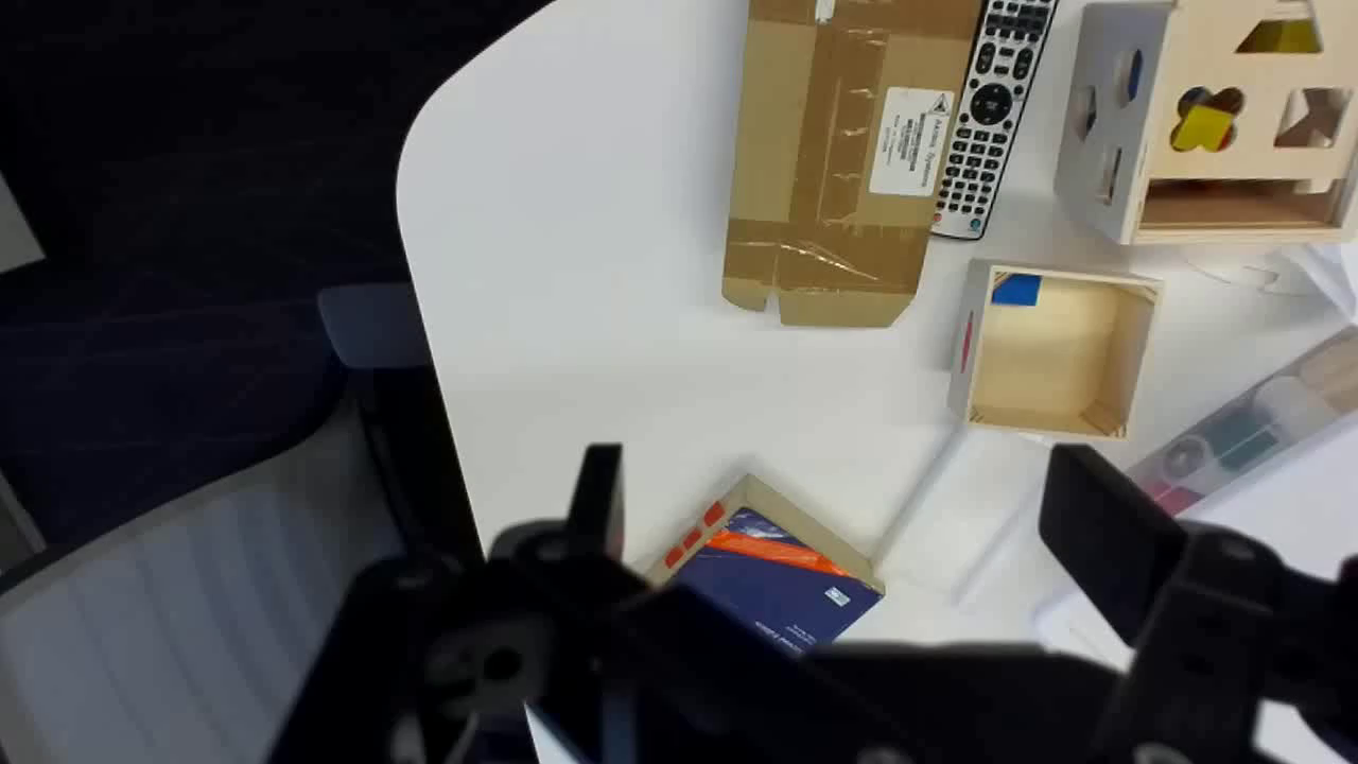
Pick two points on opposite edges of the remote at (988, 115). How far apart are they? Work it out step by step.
Physical size: about 4.4 cm
Opposite edges: (961, 108), (1017, 123)
Apparent size = sqrt((1017 - 961)^2 + (123 - 108)^2) = 58 px
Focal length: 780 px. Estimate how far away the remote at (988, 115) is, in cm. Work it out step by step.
Distance from the camera = focal length * physical size / apparent size = 780 * 4.4 / 58 = 59.2 cm
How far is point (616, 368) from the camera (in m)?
0.748
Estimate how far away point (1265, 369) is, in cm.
67.5
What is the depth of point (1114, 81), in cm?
51.9
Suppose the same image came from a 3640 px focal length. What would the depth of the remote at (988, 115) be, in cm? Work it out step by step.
Distance from the camera = focal length * physical size / apparent size = 3640 * 4.4 / 58 = 276.1 cm
